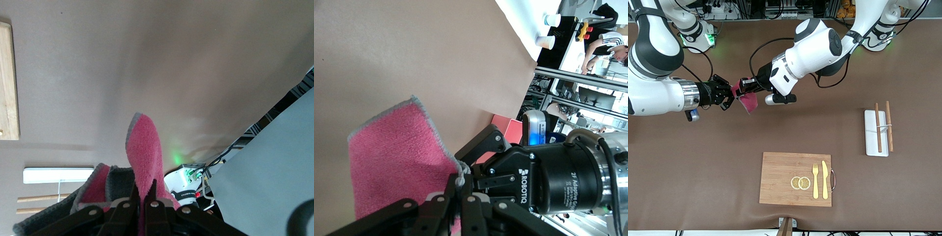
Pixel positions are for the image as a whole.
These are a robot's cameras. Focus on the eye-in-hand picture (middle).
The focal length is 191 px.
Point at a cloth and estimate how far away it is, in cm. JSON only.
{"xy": [397, 162], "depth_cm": 17.9}
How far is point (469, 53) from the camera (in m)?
0.70
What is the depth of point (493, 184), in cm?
20.4
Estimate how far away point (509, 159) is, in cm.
20.8
